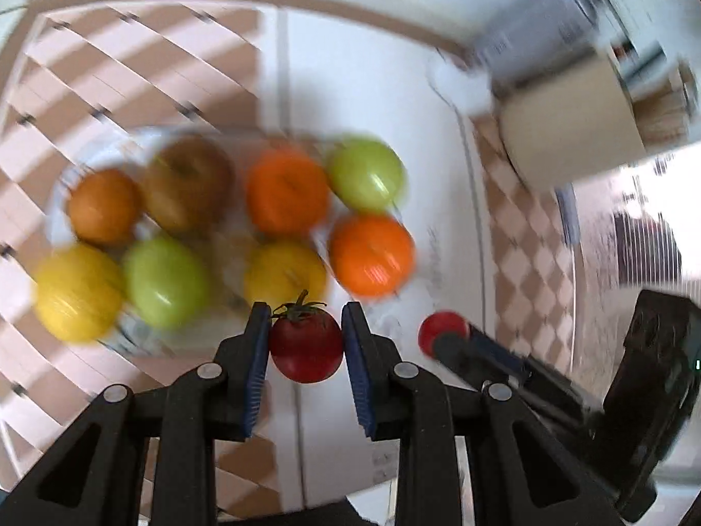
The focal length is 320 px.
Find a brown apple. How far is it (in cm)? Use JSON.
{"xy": [188, 184], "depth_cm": 17.6}
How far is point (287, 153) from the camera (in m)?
0.215
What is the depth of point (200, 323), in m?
0.210
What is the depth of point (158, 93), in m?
0.239
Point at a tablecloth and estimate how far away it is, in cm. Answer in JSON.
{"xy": [353, 84], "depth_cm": 30.3}
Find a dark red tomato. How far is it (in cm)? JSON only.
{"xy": [307, 349], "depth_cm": 10.7}
